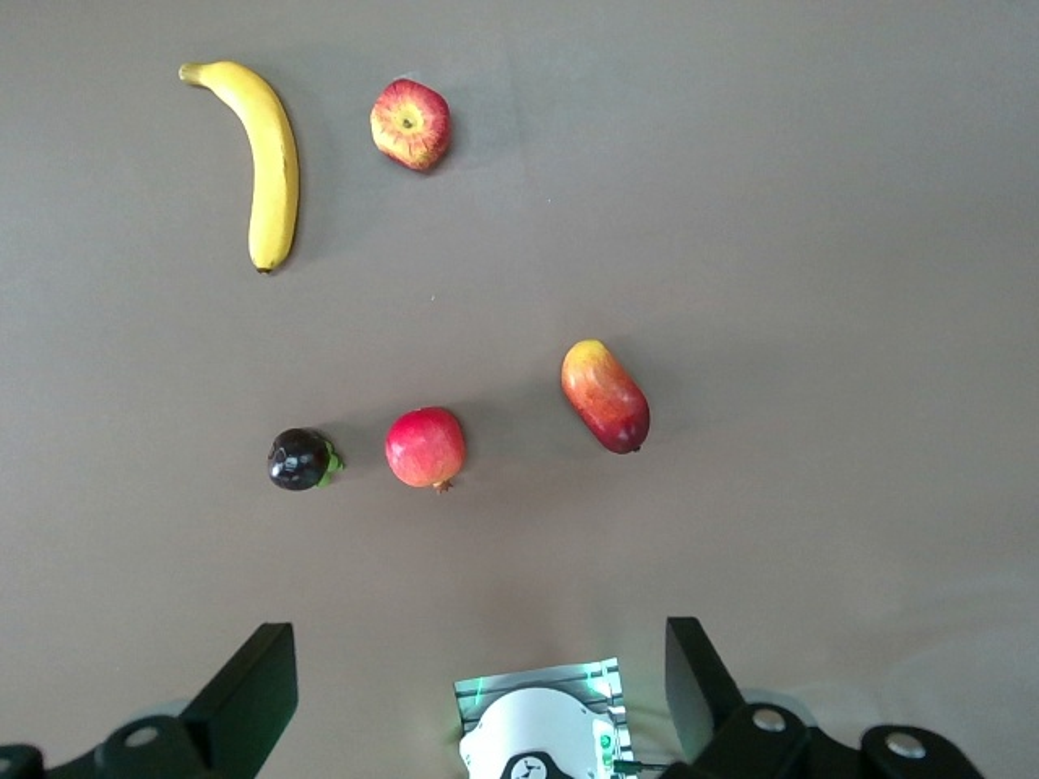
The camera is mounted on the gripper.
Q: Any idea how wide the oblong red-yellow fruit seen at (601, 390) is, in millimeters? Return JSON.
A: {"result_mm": 60}
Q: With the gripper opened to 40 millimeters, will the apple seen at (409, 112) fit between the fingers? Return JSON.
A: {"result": false}
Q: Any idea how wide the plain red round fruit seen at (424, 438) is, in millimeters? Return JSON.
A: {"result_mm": 77}
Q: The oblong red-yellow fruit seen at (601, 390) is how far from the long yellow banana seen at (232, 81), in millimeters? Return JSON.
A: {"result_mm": 430}
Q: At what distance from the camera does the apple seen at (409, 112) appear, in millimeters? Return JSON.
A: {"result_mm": 528}
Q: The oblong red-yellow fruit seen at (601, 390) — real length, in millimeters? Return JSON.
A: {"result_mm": 117}
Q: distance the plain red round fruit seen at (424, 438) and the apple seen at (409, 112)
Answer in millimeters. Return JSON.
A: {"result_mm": 289}
